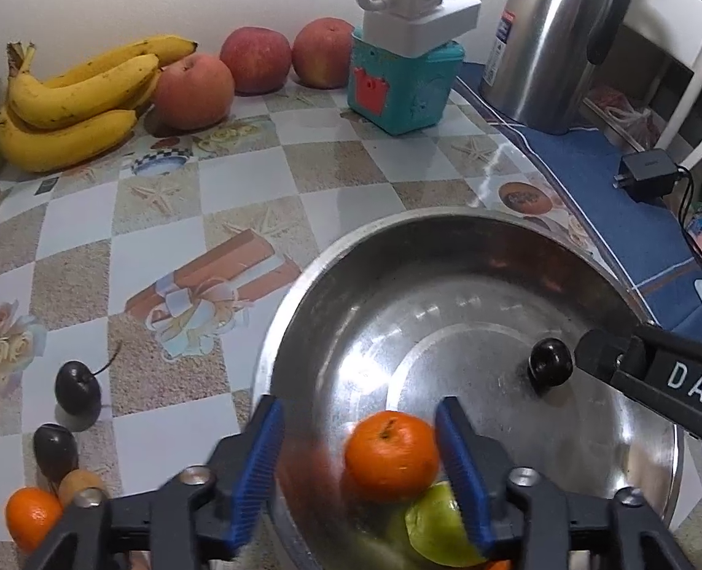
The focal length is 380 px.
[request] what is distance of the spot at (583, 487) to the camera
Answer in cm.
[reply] About 15.4 cm.
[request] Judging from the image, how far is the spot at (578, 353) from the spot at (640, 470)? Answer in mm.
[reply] Estimated: 102 mm.
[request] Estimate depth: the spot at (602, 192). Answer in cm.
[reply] Somewhere near 31.4 cm.
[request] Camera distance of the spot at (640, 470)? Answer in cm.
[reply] The depth is 14.7 cm.
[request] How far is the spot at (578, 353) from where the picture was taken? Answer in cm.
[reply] 13.6 cm.
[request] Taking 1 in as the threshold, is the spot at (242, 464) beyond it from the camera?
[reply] Yep.
